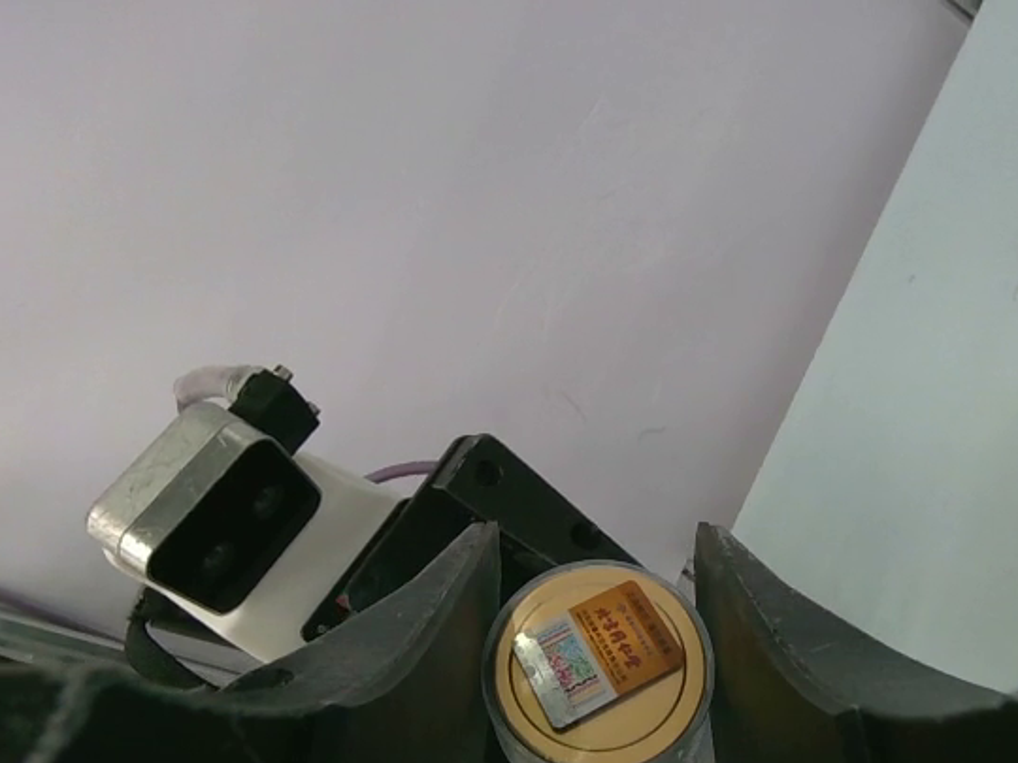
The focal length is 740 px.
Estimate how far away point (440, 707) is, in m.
0.093
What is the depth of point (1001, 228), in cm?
63.6
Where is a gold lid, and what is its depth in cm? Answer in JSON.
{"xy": [632, 730], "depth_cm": 11.5}
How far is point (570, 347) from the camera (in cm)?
80.5
